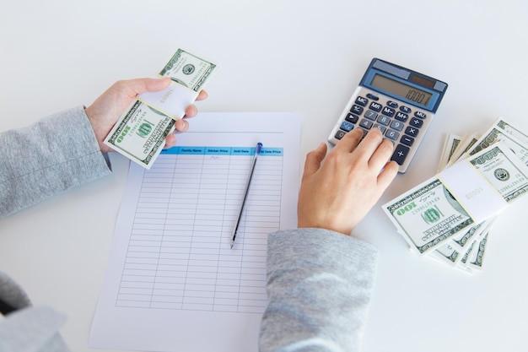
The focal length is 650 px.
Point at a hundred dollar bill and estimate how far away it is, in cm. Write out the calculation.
Location: (159, 109)
Endpoints: (123, 154), (201, 58)
Apparent size = √((201 - 123)² + (154 - 58)²) = 124 px
True size ≈ 15.3 cm
Distance = focal length × true size / apparent size = 650 × 15.3 / 124 = 80.2 cm
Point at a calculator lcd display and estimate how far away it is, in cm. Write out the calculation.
Location: (401, 89)
Endpoints: (372, 78), (429, 100)
Apparent size = √((429 - 372)² + (100 - 78)²) = 61 px
True size ≈ 7.7 cm
Distance = focal length × true size / apparent size = 650 × 7.7 / 61 = 82.0 cm
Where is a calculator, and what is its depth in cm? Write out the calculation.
Location: (392, 107)
Endpoints: (334, 126), (444, 92)
Apparent size = √((444 - 334)² + (126 - 92)²) = 115 px
True size ≈ 14.4 cm
Distance = focal length × true size / apparent size = 650 × 14.4 / 115 = 81.4 cm
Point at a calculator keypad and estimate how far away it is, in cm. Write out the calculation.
Location: (386, 121)
Endpoints: (347, 110), (422, 135)
Apparent size = √((422 - 347)² + (135 - 110)²) = 79 px
True size ≈ 9.8 cm
Distance = focal length × true size / apparent size = 650 × 9.8 / 79 = 80.6 cm
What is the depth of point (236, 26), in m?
0.92
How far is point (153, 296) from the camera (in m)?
0.74
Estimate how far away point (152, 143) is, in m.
0.80
